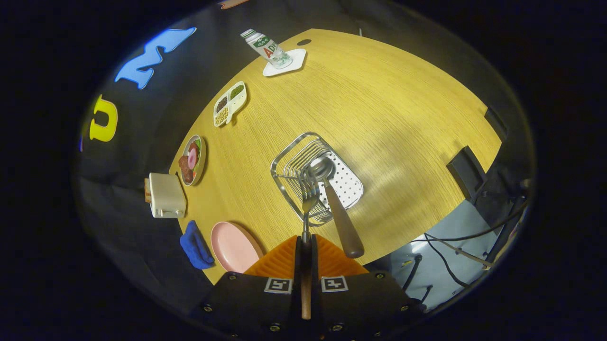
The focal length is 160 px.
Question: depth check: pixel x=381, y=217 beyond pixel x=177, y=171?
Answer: No.

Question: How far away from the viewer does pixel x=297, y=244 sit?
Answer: 12.0 centimeters.

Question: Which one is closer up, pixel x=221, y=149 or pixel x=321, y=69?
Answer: Pixel x=321, y=69.

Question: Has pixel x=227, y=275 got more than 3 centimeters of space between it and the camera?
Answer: Yes.

